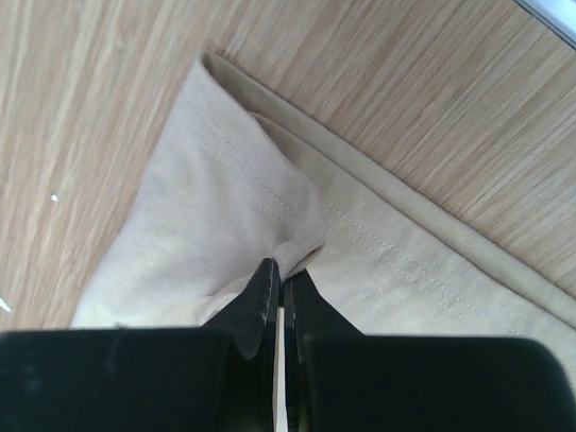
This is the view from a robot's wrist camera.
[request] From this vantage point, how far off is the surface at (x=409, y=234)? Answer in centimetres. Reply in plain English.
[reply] The surface at (x=409, y=234) sits 15.8 cm from the camera.
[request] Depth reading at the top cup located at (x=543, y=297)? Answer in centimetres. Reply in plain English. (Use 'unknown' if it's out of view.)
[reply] unknown
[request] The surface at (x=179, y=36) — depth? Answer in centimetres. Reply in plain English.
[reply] The camera is separated from the surface at (x=179, y=36) by 15.4 cm.
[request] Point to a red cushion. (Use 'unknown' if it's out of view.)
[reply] unknown
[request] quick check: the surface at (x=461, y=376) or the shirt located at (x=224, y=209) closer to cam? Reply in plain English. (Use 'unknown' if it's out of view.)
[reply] Comparing the surface at (x=461, y=376) with the shirt located at (x=224, y=209), the nearer to the camera is the surface at (x=461, y=376).
